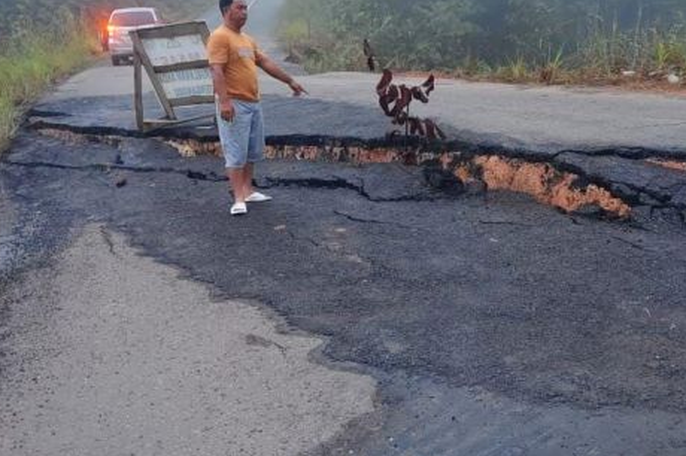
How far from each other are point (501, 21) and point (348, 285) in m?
19.0

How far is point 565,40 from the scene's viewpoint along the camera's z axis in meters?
22.4

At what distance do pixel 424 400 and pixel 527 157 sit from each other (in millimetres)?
3214

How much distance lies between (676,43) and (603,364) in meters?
7.69

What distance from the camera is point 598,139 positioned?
21.2 feet

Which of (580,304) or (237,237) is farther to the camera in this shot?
(237,237)

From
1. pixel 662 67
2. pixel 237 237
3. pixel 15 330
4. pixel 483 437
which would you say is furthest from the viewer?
pixel 662 67

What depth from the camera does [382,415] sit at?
3.34 meters

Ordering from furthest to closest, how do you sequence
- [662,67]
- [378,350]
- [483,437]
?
[662,67], [378,350], [483,437]

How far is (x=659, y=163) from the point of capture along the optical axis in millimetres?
5819

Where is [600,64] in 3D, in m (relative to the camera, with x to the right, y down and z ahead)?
(3.29, -2.09, 10.46)

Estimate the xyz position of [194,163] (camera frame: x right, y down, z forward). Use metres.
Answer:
(-1.28, -0.57, 7.47)

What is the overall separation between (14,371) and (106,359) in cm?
42

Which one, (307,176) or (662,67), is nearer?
(307,176)

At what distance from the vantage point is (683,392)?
3.20m

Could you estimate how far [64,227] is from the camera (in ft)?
20.3

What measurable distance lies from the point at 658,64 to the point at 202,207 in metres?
6.27

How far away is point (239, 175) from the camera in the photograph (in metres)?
6.02

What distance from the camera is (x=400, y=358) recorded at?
374 cm

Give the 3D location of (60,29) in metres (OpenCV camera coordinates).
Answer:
(-7.28, -5.18, 22.41)

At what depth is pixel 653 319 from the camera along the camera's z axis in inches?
150

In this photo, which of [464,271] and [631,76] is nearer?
[464,271]

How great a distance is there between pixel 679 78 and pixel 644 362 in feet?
22.1
